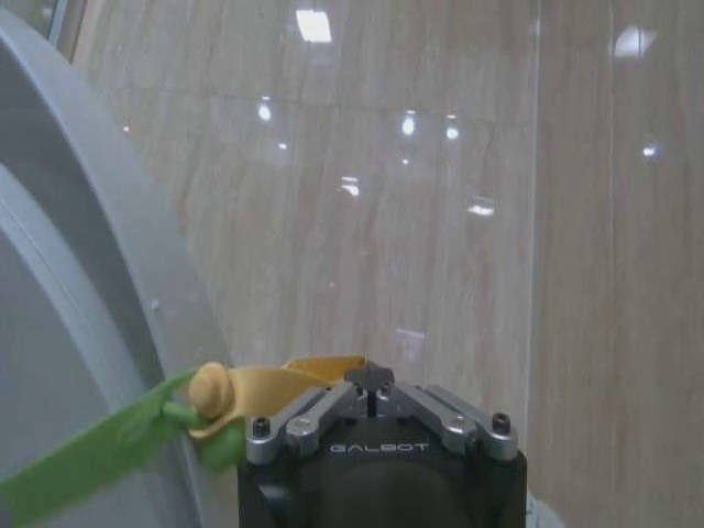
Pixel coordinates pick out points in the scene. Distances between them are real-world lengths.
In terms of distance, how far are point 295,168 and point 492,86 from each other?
0.421 meters

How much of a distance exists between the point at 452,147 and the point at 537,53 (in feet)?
0.794

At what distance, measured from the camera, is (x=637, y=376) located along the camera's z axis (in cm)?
36.4

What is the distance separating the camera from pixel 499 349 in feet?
1.964

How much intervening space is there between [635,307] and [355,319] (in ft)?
1.320

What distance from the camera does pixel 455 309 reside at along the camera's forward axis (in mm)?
624

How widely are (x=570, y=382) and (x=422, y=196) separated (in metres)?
0.338

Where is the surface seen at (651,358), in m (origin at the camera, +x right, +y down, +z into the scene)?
(0.294, 0.065, 0.348)

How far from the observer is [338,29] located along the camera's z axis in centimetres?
80.2

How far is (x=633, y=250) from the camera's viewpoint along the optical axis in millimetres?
400

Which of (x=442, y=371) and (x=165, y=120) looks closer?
(x=442, y=371)

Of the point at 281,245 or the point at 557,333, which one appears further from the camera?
the point at 281,245

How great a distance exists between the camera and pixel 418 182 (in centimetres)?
68.9

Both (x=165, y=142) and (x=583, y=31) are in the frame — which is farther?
(x=165, y=142)

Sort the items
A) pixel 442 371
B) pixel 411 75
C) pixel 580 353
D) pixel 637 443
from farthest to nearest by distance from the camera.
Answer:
pixel 411 75 > pixel 442 371 > pixel 580 353 > pixel 637 443

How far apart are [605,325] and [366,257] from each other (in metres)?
0.376

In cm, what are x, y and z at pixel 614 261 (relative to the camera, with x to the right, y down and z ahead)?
(32.0, -0.9, 43.3)

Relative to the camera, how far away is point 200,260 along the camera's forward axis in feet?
2.359

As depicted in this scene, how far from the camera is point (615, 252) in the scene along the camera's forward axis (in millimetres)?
433

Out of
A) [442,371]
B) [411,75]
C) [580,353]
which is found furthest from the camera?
[411,75]

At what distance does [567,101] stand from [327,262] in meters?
0.494

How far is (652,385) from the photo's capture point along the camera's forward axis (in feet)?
1.119

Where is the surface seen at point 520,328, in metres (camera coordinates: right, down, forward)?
(0.283, 0.073, 0.602)
